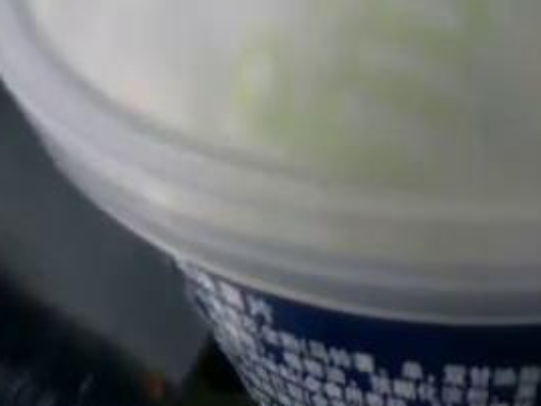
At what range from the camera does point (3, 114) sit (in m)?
0.430

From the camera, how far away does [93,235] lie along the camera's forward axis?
1.164 ft

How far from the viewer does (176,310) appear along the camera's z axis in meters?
0.316

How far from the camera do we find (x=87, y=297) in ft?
1.089

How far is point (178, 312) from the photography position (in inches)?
12.38

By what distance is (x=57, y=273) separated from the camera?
345 millimetres

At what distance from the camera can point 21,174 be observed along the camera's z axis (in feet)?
1.292

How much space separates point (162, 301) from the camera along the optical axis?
32.0cm
